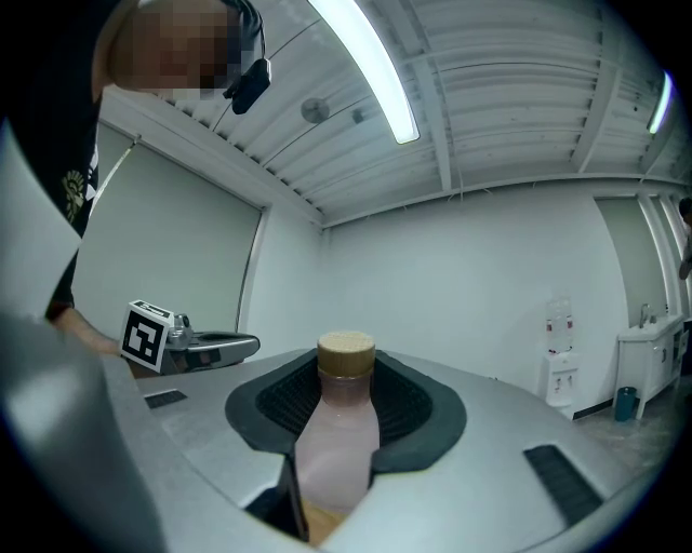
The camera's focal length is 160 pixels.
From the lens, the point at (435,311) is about 1.62 m away.
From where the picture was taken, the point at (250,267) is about 1.83 m away.
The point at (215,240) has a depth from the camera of 1.55 m.
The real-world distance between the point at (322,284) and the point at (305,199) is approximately 1.35 m.
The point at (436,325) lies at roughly 1.57 m from the camera.
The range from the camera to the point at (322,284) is 2.55 m.
